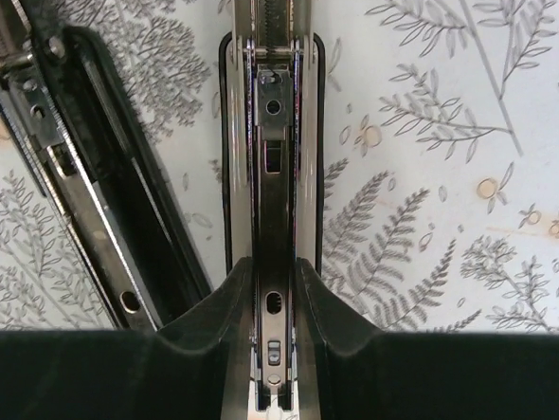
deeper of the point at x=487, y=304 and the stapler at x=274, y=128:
The point at x=487, y=304.
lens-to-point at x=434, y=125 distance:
14.7 centimetres.
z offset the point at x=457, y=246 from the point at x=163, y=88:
2.8 centimetres.
